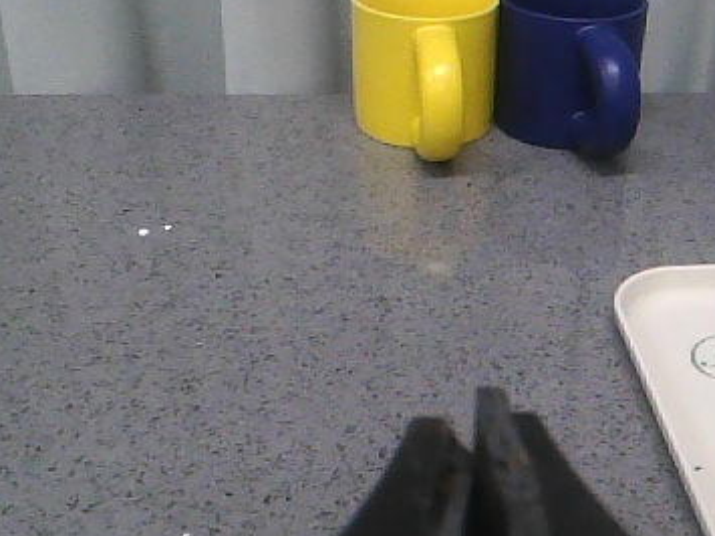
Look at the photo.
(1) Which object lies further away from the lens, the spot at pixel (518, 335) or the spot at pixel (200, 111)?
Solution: the spot at pixel (200, 111)
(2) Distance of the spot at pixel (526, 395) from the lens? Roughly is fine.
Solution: 39 cm
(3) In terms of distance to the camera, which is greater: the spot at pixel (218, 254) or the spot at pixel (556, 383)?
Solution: the spot at pixel (218, 254)
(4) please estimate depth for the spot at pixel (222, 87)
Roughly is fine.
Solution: 69 cm
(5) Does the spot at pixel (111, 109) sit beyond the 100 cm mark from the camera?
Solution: no
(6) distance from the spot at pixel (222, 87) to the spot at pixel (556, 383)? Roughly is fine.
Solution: 38 cm
